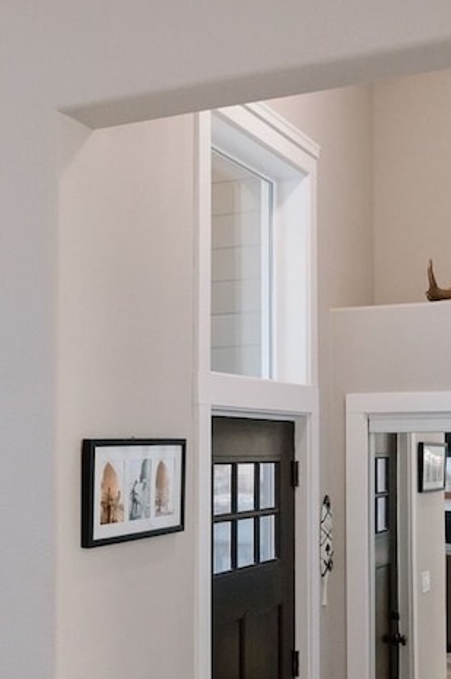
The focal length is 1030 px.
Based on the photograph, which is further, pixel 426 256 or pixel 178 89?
pixel 426 256

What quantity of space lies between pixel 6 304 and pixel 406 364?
2.13 meters

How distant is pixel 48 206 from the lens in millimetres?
2396

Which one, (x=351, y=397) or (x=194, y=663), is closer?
(x=194, y=663)

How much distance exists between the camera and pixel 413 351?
412 cm

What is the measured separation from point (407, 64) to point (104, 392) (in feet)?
3.35

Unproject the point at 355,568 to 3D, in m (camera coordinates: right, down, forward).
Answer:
(0.53, 0.93, 4.12)

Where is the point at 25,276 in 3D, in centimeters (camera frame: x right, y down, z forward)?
(-46, -14, 239)

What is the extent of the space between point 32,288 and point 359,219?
257 cm

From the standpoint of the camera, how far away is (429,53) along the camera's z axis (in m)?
2.09

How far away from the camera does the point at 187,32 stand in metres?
2.27

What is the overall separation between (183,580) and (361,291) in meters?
2.13

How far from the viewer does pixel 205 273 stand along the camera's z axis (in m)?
3.10

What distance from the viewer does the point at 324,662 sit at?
400cm

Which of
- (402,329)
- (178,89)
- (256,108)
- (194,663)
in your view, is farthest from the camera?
(402,329)

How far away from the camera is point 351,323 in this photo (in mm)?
4234

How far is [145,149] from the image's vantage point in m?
2.80

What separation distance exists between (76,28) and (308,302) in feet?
5.88

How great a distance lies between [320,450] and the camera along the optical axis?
159 inches

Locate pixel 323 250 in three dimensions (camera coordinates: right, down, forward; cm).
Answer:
(39, -35, 418)

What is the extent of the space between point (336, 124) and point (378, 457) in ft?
4.60

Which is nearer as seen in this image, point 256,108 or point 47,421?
point 47,421

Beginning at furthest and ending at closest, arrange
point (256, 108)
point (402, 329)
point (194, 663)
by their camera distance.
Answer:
point (402, 329)
point (256, 108)
point (194, 663)
